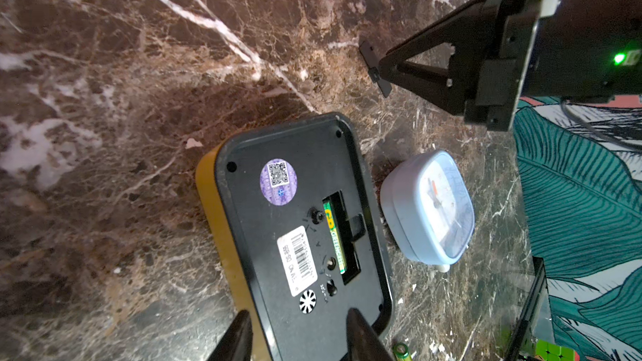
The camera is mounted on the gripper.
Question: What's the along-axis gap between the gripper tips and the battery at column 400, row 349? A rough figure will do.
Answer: 0.08 m.

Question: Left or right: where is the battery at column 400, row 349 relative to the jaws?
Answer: Right.

